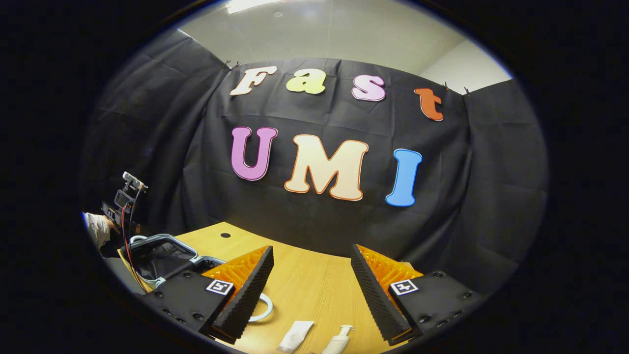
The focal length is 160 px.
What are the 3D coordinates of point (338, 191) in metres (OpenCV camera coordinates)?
(0.121, 0.053, 0.783)

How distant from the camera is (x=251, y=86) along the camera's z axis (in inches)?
35.51

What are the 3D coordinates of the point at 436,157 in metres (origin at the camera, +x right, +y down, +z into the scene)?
(0.707, -0.162, 0.704)

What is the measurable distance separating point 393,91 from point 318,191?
0.885 metres

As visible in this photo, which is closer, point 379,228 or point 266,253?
point 266,253

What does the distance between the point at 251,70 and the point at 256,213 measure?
1280mm

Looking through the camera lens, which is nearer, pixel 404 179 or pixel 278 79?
pixel 404 179

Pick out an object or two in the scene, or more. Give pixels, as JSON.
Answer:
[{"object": "white sleeve", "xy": [98, 228]}, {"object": "white pump bottle", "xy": [336, 339]}, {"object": "white tube", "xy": [295, 337]}]

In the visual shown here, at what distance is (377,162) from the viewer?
0.768 meters

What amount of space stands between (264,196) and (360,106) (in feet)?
2.676

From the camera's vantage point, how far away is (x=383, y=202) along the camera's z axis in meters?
0.752

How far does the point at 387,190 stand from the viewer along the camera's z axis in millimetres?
750

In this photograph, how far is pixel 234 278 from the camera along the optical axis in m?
0.079

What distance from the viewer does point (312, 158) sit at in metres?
0.810

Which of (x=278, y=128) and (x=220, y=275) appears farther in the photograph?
(x=278, y=128)

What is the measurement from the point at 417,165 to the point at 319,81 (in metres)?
0.864

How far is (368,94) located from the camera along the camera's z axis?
82.0 centimetres

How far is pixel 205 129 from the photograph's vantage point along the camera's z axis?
89.5 cm
